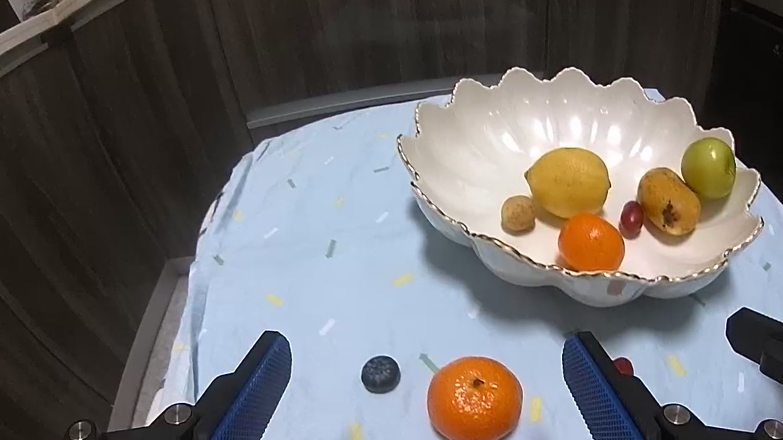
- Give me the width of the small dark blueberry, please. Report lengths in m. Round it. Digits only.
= 0.02
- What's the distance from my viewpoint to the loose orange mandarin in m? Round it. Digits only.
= 0.16
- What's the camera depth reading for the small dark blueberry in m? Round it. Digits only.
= 0.20
